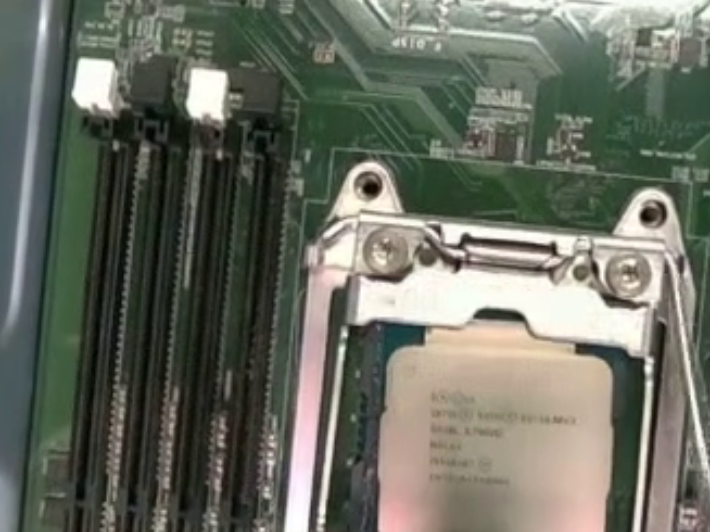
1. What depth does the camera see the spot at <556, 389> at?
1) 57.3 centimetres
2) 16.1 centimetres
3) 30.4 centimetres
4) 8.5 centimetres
2) 16.1 centimetres
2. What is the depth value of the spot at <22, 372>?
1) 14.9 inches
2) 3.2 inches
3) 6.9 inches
3) 6.9 inches
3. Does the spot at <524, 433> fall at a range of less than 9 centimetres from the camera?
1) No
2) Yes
1) No
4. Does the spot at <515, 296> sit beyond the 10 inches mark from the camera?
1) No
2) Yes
1) No
